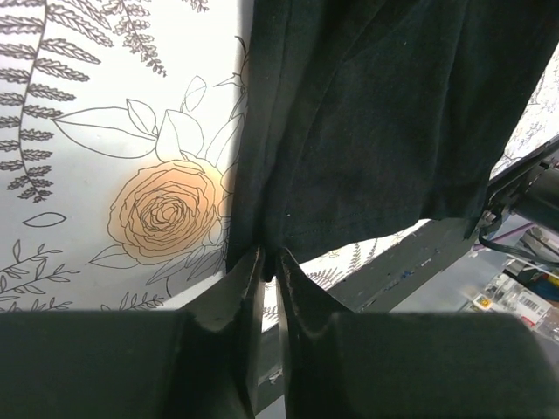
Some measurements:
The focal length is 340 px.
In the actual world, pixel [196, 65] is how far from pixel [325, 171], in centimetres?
7.6 cm
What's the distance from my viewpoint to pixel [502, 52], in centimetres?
18.2 cm
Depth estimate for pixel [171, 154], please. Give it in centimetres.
10.3 cm
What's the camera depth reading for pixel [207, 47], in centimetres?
9.2 cm
